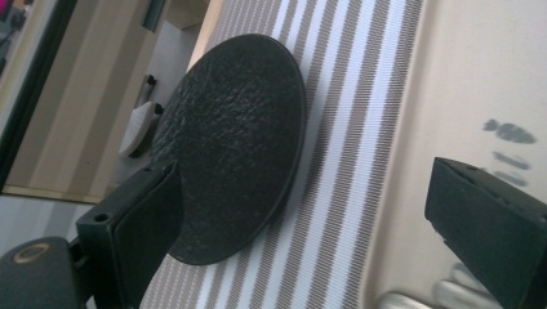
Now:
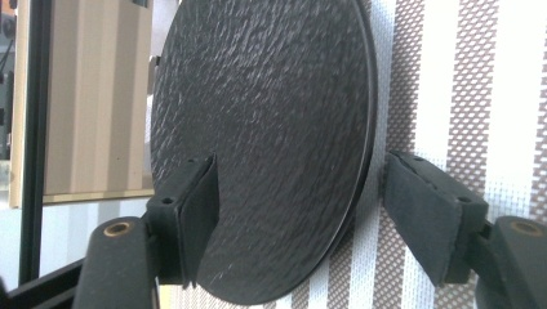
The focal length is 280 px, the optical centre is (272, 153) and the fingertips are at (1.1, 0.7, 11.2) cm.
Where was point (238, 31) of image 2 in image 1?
[236, 87]
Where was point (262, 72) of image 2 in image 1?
[246, 117]
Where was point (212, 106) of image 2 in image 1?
[206, 131]
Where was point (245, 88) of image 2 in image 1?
[233, 124]
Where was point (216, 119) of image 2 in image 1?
[208, 141]
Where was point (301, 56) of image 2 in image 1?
[271, 113]
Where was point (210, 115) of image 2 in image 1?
[204, 137]
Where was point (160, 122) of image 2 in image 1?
[162, 135]
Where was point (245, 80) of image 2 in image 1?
[234, 119]
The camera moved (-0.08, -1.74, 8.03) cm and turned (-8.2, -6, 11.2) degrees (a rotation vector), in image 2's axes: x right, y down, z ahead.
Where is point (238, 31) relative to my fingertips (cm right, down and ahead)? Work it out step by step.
Same point in image 1: (236, 87)
Lens distortion: small
Without the rotation = (236, 87) rotated by (8.2, 6, -11.2) degrees = (248, 50)
Shift in y = 50 − 31 = 19 px
Pixels from centre = 50 − 153 = -103 px
Depth = (focal length × move down − pixels from centre × move ahead) ÷ shift = (280 × (-1.74) − (-103) × 8.03) ÷ 19 = (-487.2 − (-827.09)) ÷ 19 = 339.89 ÷ 19 = 17.9 cm
Right of the camera = (x − centre x) × depth ÷ focal length = (238 − 272) × 17.9 ÷ 280 = -2.2 cm
Down from the camera = (y − centre y) × depth ÷ focal length = (31 − 153) × 17.9 ÷ 280 = -7.8 cm
Offset = (right, down, depth) − fingertips = (-2.2, -7.8, 17.9) − (1.1, 0.7, 11.2) = (-3.3, -8.5, 6.7) cm
Is that point where the fingertips would close? no
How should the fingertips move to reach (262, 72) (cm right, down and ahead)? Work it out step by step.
Same point in image 1: (246, 117)
Lens distortion: small
Without the rotation = (246, 117) rotated by (8.2, 6, -11.2) degrees = (264, 79)
Shift in y = 79 − 72 = 7 px, too small to triangulate
Estimated depth ≈ 15.9 cm
Right of the camera = (x − centre x) × depth ÷ focal length = (262 − 272) × 15.9 ÷ 280 = -0.6 cm
Down from the camera = (y − centre y) × depth ÷ focal length = (72 − 153) × 15.9 ÷ 280 = -4.6 cm
Offset = (right, down, depth) − fingertips = (-0.6, -4.6, 15.9) − (1.1, 0.7, 11.2) = (-1.7, -5.3, 4.7) cm
Is that point where the fingertips would close? no
